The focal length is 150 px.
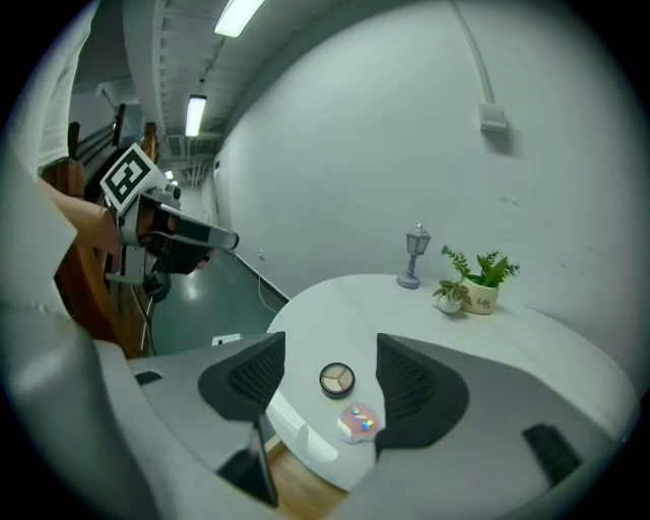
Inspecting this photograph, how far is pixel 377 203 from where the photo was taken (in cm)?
63.2

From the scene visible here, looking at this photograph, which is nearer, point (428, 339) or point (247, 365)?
point (247, 365)

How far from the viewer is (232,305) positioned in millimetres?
1407

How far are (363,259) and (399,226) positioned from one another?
241 millimetres

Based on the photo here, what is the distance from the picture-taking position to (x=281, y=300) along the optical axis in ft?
5.126

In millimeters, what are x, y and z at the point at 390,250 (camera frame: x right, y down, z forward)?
(267, -39, 642)

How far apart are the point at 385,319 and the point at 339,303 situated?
0.384 ft

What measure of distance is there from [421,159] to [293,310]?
658 millimetres

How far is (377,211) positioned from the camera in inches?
25.29

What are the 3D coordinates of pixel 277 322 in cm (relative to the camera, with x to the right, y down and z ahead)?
(-10.8, 13.3, 30.1)

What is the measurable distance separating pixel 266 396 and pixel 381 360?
0.073m

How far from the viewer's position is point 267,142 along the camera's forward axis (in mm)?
1120

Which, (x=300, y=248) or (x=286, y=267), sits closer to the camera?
(x=300, y=248)

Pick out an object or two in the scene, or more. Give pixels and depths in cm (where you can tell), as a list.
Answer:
- round compact [337, 380]: 18.2 cm
- pink compact [359, 421]

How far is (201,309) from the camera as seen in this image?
4.162 feet

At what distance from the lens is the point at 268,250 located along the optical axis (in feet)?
4.920

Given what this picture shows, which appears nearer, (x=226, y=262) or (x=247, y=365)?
(x=247, y=365)

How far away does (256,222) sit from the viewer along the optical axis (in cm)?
157.1
